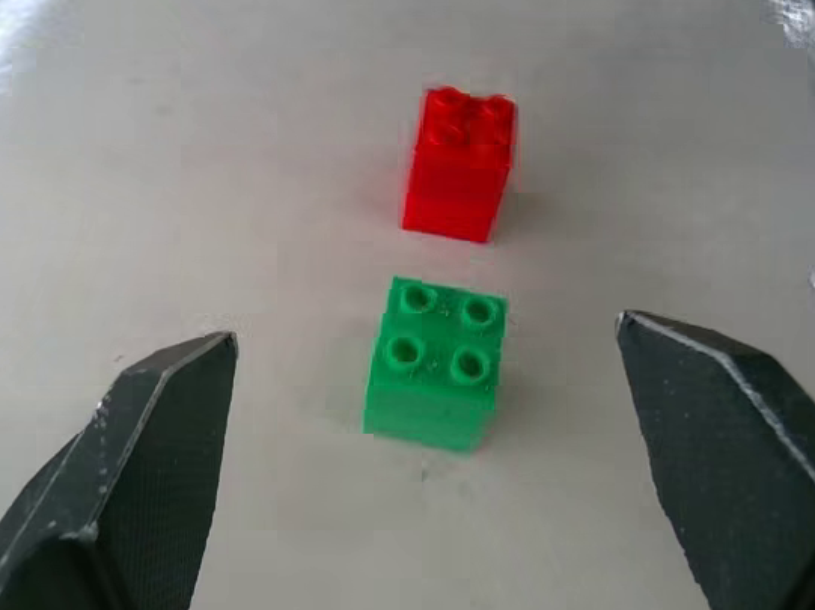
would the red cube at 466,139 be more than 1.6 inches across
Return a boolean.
false
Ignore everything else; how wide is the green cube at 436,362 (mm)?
About 29 millimetres, judging by the image.
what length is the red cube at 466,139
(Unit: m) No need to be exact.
Somewhere around 0.04 metres.
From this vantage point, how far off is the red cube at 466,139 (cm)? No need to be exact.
I'd estimate 17 centimetres.
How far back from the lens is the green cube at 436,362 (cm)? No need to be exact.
Roughly 14 centimetres.
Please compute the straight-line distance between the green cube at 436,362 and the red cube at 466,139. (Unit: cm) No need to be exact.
7 centimetres or so.
